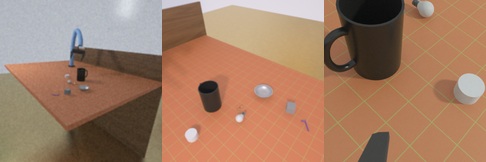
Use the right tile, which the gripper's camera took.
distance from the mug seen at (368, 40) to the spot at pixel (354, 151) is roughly 0.135 metres
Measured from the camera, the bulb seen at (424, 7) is 0.360 metres away.
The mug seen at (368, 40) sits 0.229 metres from the camera.
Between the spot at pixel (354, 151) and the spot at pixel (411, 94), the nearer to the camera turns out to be the spot at pixel (354, 151).
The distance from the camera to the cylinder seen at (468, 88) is 0.276 metres.
